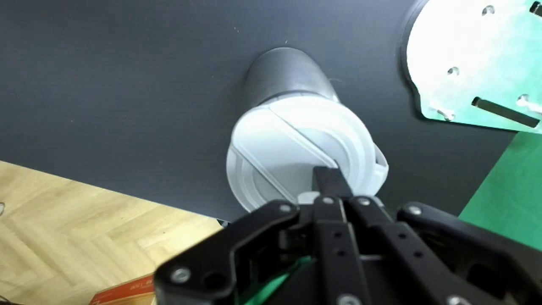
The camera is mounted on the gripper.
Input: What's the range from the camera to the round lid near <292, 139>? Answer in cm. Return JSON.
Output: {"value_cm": 17}
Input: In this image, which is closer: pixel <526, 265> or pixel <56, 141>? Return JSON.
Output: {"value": "pixel <526, 265>"}
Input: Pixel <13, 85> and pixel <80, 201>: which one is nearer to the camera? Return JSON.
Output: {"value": "pixel <13, 85>"}
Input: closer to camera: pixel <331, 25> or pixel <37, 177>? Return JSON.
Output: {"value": "pixel <331, 25>"}
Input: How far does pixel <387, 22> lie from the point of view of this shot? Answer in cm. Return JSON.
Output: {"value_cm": 37}
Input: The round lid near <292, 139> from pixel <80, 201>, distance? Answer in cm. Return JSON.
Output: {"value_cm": 148}
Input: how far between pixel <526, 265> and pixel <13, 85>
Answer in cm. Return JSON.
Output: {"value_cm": 52}
